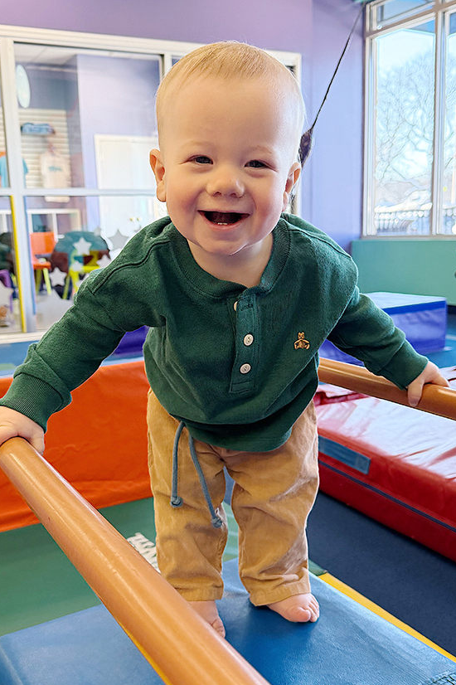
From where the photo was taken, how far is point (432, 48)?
5935 millimetres

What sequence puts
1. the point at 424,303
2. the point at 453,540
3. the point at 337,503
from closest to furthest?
the point at 453,540 < the point at 337,503 < the point at 424,303

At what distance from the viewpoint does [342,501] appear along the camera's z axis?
7.00ft

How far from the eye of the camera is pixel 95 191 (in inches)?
179

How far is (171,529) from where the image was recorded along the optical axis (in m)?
0.89

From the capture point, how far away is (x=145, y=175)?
15.7 feet

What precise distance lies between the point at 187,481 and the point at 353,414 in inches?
61.2

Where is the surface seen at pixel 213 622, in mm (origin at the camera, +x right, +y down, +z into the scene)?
(-19, 363, 870)

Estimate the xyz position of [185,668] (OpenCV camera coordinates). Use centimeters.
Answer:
(-2, 16, 33)

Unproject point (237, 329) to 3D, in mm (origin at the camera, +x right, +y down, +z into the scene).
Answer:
(11, -15, 791)

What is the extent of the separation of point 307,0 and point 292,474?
524 centimetres

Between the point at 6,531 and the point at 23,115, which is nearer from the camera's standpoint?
the point at 6,531

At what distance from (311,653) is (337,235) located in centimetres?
588

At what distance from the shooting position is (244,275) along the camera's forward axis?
0.81m

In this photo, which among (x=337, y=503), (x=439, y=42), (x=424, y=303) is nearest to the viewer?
(x=337, y=503)

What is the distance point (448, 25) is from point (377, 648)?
594 centimetres

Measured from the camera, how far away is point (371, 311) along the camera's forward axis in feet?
2.96

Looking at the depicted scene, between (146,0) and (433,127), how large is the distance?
269 cm

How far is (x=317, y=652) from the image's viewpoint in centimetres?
85

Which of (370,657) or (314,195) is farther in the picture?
(314,195)

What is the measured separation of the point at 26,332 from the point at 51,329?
12.2 ft

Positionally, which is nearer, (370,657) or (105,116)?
(370,657)

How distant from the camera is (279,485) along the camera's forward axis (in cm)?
90
